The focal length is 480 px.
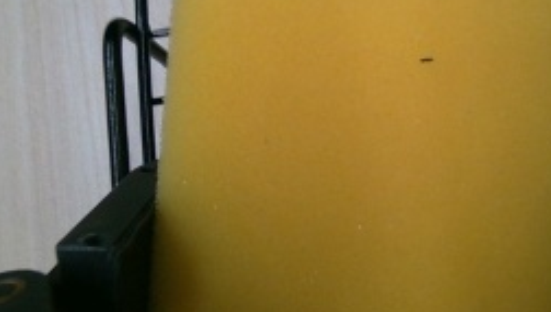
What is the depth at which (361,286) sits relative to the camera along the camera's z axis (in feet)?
0.202

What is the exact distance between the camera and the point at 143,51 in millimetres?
120

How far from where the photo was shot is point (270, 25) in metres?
0.066

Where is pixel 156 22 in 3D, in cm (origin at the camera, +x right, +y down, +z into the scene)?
(-3.8, -4.3, 15.7)

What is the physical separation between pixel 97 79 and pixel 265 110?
11.1cm

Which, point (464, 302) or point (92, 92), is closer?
point (464, 302)

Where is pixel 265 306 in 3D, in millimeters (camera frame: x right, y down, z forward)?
(-1, 20, 63)

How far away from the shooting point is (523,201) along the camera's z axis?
61 mm

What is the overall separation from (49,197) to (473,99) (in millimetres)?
140

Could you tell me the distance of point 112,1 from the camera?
16.0 centimetres

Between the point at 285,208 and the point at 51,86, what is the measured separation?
0.414 feet

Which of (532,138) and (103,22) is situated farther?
(103,22)

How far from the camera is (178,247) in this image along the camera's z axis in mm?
66

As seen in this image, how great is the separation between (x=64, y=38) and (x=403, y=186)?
139mm

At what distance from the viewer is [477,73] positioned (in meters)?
0.063

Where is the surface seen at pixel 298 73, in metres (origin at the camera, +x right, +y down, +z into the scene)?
(0.003, -0.011, 0.065)

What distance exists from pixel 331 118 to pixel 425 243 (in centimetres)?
2.1

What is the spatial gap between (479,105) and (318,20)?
0.025m

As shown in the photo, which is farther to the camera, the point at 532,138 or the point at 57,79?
the point at 57,79

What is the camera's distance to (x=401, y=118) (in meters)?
0.063

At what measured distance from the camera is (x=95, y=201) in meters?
0.156
